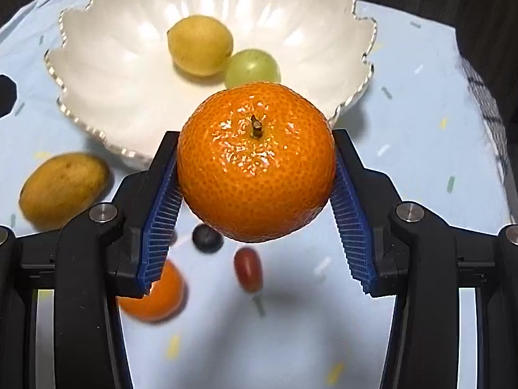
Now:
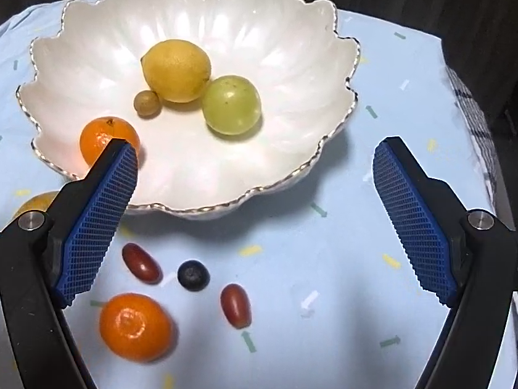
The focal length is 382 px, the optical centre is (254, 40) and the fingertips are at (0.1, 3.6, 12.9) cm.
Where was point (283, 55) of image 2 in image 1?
[303, 36]
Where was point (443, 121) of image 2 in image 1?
[454, 103]
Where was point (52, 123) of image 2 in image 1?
[78, 87]
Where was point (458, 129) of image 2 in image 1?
[470, 112]
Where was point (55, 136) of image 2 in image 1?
[80, 97]
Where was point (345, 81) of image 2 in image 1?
[362, 56]
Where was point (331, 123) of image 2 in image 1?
[347, 94]
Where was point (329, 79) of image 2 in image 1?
[346, 57]
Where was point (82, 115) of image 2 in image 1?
[106, 83]
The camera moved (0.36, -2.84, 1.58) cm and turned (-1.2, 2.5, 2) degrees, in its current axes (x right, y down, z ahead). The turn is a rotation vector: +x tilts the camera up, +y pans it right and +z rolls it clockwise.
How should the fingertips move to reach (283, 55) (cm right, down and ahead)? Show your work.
In image 1: (303, 36)
Lens distortion: small
Corrected for the turn = (303, 36) rotated by (1.2, -2.5, -2) degrees = (286, 27)
Parallax in y = 27 - 55 = -28 px
Pixels from centre = 27 - 40 = -13 px
Depth = (focal length × move down - pixels from centre × move ahead) / parallax = (382 × (-2.84) - (-13) × 1.58) / (-28) = (-1084.88 - (-20.54)) / (-28) = -1064.34 / (-28) = 38.0 cm
Right of the camera = (x - centre x) × depth / focal length = (283 - 254) × 38.0 / 382 = 2.9 cm
Down from the camera = (y - centre y) × depth / focal length = (55 - 40) × 38.0 / 382 = 1.5 cm
From the fingertips = (right, down, depth) - fingertips = (2.9, 1.5, 38.0) - (0.1, 3.6, 12.9) = (2.8, -2.1, 25.1) cm
If I closed now, would that point be between the fingertips? no
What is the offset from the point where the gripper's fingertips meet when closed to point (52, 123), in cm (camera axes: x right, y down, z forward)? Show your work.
In image 1: (78, 87)
Lens distortion: too large to triangulate
Depth ≈ 27.2 cm
Right of the camera ≈ -16.3 cm
Down from the camera ≈ 6.7 cm
From the fingertips = (right, down, depth) - fingertips = (-16.3, 6.7, 27.2) - (0.1, 3.6, 12.9) = (-16.4, 3.1, 14.3) cm
If I closed now, would that point be between the fingertips? no
